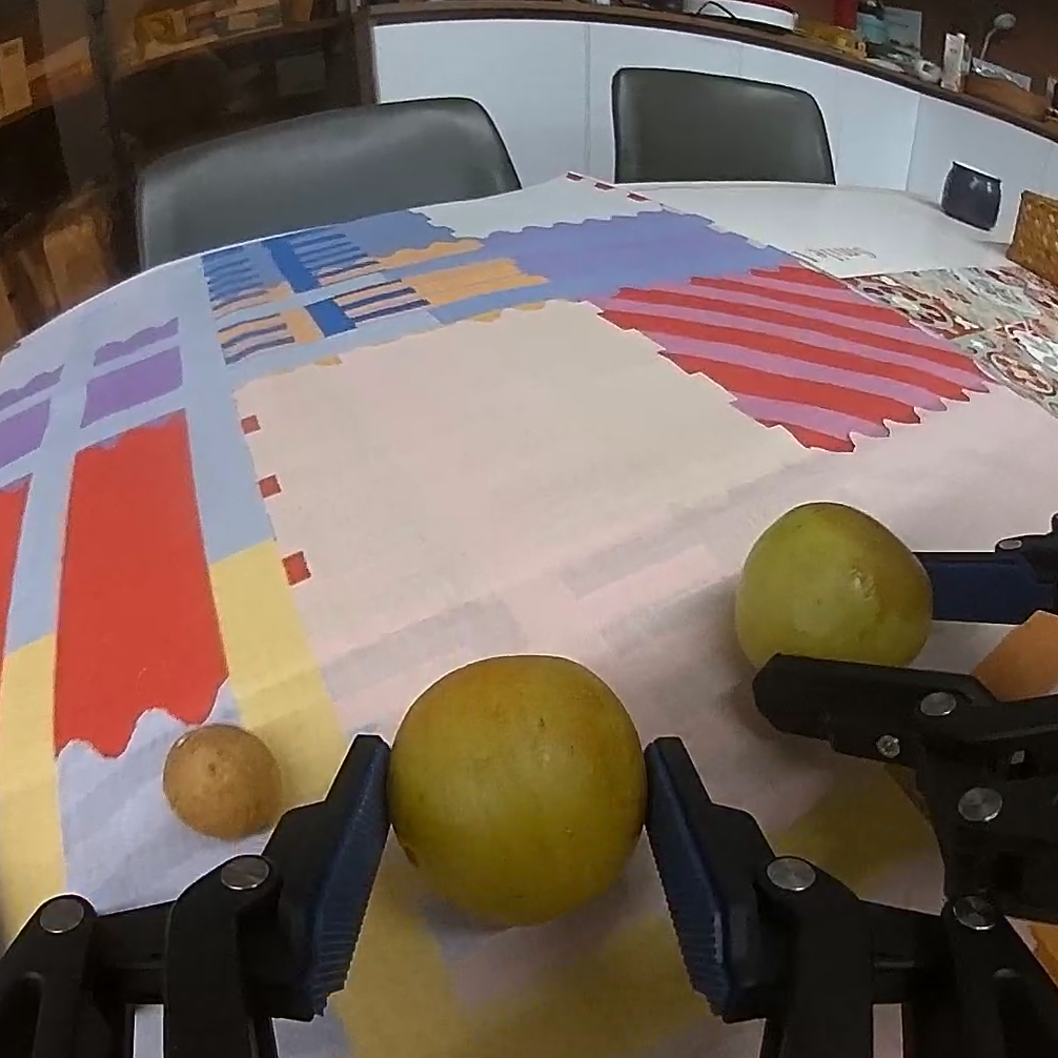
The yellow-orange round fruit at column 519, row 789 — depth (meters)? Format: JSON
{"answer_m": 0.098}

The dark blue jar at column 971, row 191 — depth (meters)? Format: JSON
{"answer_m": 0.604}

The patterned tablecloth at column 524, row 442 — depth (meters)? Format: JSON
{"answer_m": 0.238}

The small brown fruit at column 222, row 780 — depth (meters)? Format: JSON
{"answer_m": 0.124}

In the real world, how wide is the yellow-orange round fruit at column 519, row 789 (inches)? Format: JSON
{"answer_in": 1.7}

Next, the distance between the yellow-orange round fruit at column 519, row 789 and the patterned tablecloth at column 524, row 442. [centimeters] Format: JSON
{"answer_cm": 16.4}

